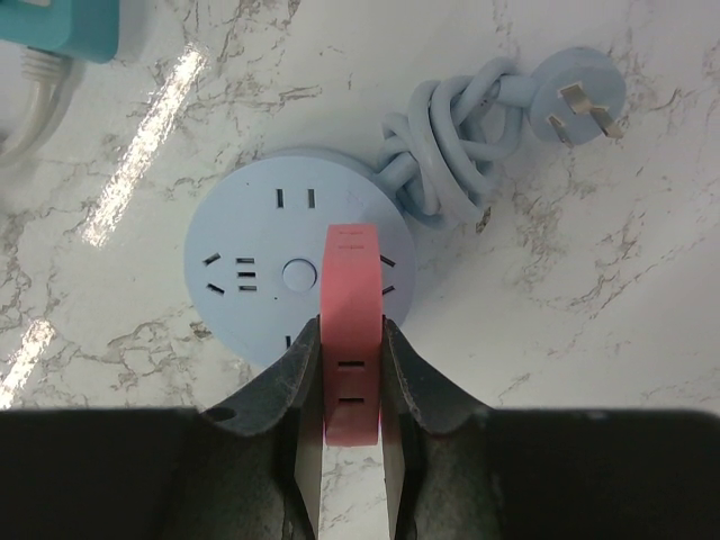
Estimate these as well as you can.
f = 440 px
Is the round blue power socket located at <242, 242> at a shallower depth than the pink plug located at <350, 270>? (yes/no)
no
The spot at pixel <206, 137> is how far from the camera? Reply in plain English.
That's 199 millimetres.
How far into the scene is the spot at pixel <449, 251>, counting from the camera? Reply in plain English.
The spot at pixel <449, 251> sits about 216 millimetres away.
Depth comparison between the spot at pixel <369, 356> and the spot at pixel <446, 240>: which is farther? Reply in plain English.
The spot at pixel <446, 240> is further.
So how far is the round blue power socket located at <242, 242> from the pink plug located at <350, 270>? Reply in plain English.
Somewhere around 76 millimetres.
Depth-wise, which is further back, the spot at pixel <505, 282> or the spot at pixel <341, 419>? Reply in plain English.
The spot at pixel <505, 282>, it's more distant.
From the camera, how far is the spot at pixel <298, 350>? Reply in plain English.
116 millimetres.
